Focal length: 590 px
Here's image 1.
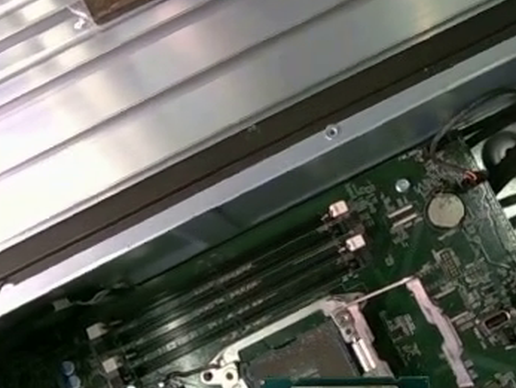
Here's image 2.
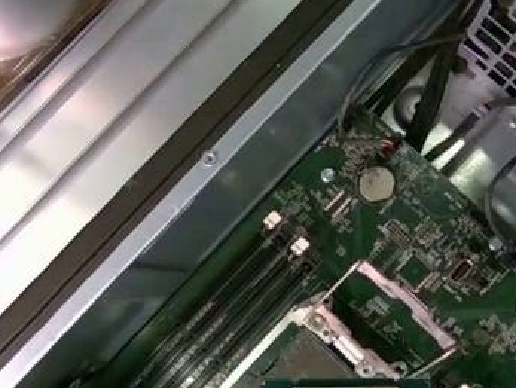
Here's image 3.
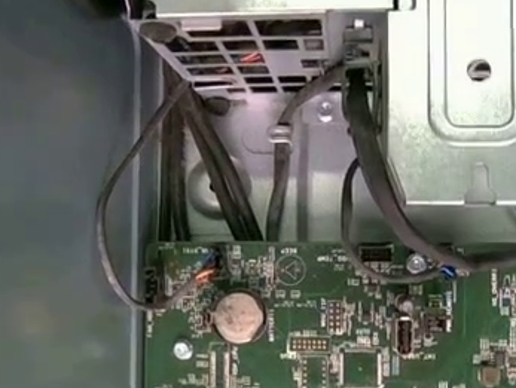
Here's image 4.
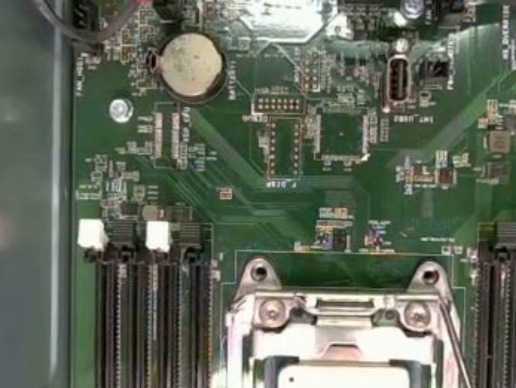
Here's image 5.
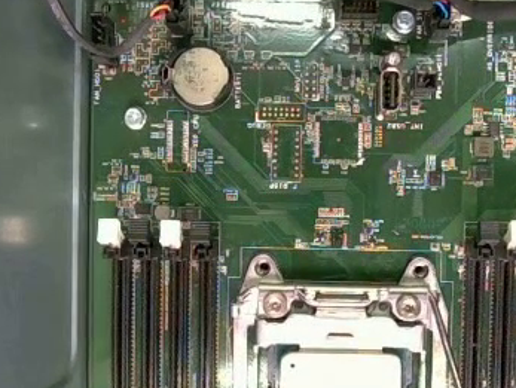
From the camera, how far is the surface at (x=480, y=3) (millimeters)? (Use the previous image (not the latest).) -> About 189 mm
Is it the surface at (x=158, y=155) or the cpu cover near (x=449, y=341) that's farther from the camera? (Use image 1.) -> The surface at (x=158, y=155)
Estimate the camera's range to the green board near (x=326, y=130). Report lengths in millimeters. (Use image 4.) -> About 193 mm
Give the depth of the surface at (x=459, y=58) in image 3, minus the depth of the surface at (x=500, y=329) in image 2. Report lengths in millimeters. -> -155 mm
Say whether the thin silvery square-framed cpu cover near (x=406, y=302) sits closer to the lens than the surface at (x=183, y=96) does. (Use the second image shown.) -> Yep
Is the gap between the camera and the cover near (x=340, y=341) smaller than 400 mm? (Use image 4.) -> Yep
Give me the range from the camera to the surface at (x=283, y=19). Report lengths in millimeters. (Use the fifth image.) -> About 212 mm
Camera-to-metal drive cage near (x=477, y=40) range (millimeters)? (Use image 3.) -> About 153 mm
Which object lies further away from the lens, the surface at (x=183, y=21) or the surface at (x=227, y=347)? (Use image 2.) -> The surface at (x=183, y=21)
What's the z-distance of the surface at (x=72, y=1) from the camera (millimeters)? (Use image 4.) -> About 192 mm
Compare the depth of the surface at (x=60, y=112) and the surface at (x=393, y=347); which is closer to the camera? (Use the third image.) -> The surface at (x=60, y=112)
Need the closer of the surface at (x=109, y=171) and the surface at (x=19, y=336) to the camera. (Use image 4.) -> The surface at (x=19, y=336)
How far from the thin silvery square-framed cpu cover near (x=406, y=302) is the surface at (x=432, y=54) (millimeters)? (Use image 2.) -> About 148 mm
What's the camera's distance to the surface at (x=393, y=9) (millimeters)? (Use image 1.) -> About 368 mm
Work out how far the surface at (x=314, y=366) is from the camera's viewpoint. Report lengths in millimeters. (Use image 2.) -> About 314 mm
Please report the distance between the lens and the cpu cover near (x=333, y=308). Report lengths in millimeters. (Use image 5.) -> About 201 mm
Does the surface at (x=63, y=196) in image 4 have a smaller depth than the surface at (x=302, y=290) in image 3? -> Yep
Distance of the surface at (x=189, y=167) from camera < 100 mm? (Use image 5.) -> Nope
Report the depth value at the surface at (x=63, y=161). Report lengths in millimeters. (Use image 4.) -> About 198 mm
